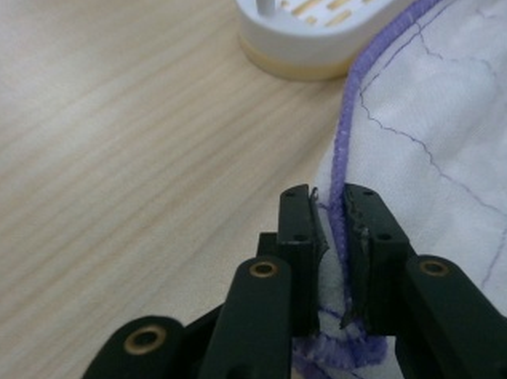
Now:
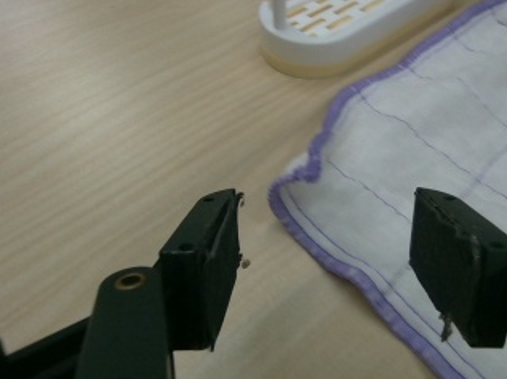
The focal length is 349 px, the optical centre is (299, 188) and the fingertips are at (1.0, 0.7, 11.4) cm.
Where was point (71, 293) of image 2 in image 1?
out of view
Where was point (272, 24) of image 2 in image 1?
[256, 9]
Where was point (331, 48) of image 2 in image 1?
[332, 42]
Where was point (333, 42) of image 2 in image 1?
[334, 34]
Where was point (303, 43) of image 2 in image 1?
[296, 36]
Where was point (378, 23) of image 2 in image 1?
[384, 10]
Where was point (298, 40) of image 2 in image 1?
[290, 31]
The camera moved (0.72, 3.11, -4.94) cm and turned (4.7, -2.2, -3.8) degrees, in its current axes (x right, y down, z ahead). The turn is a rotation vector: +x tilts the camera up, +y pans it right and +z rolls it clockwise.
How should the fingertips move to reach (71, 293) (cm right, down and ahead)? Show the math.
In image 1: out of view, so can't triangulate
Depth ≈ 14.3 cm
Right of the camera ≈ -9.5 cm
Down from the camera ≈ 4.3 cm
Offset = (right, down, depth) − fingertips = (-9.5, 4.3, 14.3) − (1.0, 0.7, 11.4) = (-10.5, 3.6, 2.9) cm
Between the fingers? no
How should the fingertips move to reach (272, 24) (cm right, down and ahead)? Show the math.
In image 1: (256, 9)
Lens distortion: small
With the camera's turn undone = (256, 9) rotated by (-4.7, 2.2, 3.8) degrees = (281, 42)
Parallax in y = 42 − 24 = 18 px
Pixels from centre = 42 − 188 = -146 px
Depth = (focal length × move down − pixels from centre × move ahead) ÷ parallax = (349 × 3.11 − (-146) × (-4.94)) ÷ 18 = (1085.39 − 721.24) ÷ 18 = 364.15 ÷ 18 = 20.2 cm
Right of the camera = (x − centre x) × depth ÷ focal length = (272 − 299) × 20.2 ÷ 349 = -1.6 cm
Down from the camera = (y − centre y) × depth ÷ focal length = (24 − 188) × 20.2 ÷ 349 = -9.5 cm
Offset = (right, down, depth) − fingertips = (-1.6, -9.5, 20.2) − (1.0, 0.7, 11.4) = (-2.6, -10.2, 8.8) cm
Between the fingers? no
